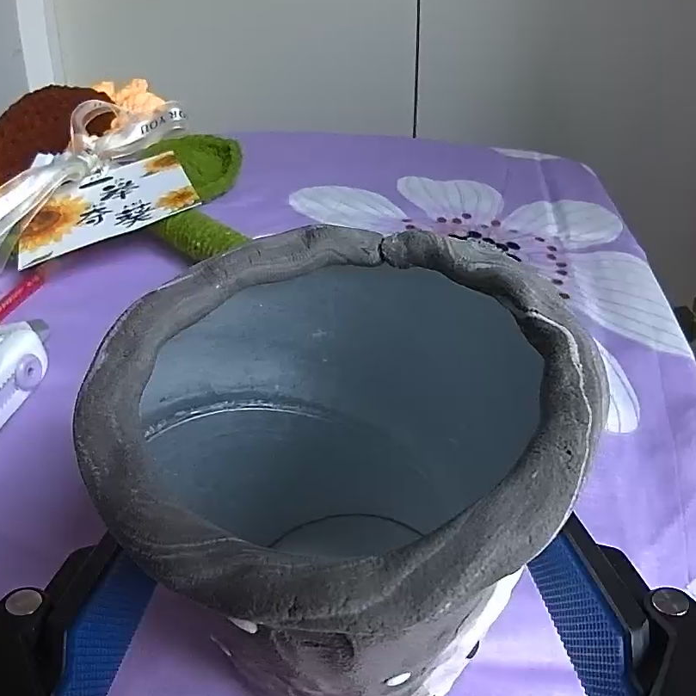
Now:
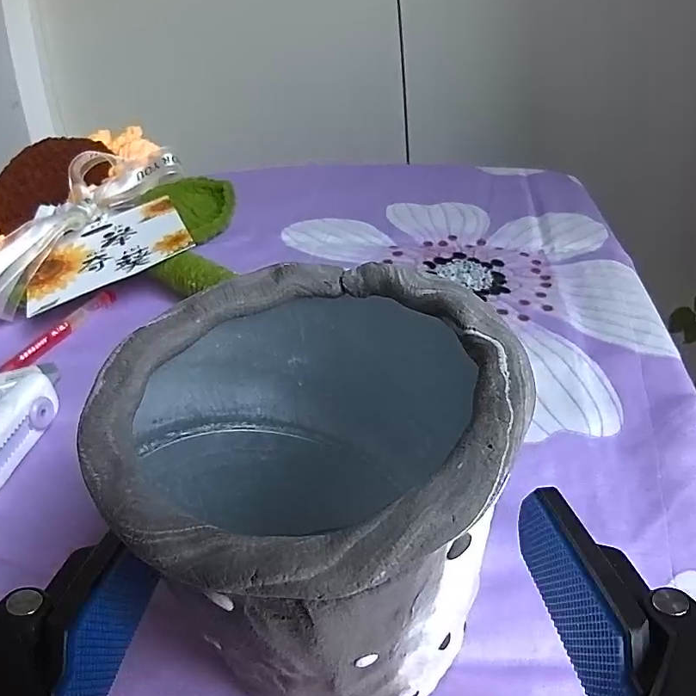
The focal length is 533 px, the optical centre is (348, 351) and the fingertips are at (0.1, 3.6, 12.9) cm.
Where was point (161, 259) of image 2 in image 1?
[164, 215]
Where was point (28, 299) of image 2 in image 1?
[20, 251]
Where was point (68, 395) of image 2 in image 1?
[59, 355]
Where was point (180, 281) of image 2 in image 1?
[183, 240]
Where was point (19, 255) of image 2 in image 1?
[14, 205]
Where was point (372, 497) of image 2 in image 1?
[400, 490]
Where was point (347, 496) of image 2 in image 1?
[369, 486]
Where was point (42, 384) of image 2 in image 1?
[31, 342]
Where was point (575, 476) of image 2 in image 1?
[593, 474]
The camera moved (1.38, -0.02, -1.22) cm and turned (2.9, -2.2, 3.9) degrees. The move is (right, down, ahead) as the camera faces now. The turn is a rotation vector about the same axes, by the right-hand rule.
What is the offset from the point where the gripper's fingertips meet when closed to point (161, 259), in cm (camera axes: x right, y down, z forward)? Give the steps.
In image 1: (164, 215)
Lens distortion: too large to triangulate
Depth ≈ 28.5 cm
Right of the camera ≈ -10.6 cm
Down from the camera ≈ -5.2 cm
From the fingertips = (right, down, depth) - fingertips = (-10.6, -5.2, 28.5) - (0.1, 3.6, 12.9) = (-10.7, -8.8, 15.6) cm
Between the fingers? no
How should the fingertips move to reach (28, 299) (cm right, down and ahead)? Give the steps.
In image 1: (20, 251)
Lens distortion: too large to triangulate
Depth ≈ 27.2 cm
Right of the camera ≈ -18.8 cm
Down from the camera ≈ -3.0 cm
From the fingertips = (right, down, depth) - fingertips = (-18.8, -3.0, 27.2) - (0.1, 3.6, 12.9) = (-18.9, -6.6, 14.3) cm
Between the fingers? no
